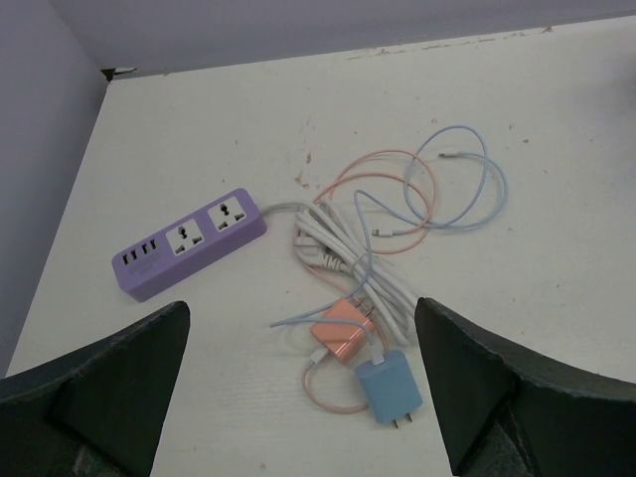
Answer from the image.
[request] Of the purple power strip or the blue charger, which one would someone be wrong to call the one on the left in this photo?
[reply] the blue charger
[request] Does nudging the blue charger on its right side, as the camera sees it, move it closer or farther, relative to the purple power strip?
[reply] closer
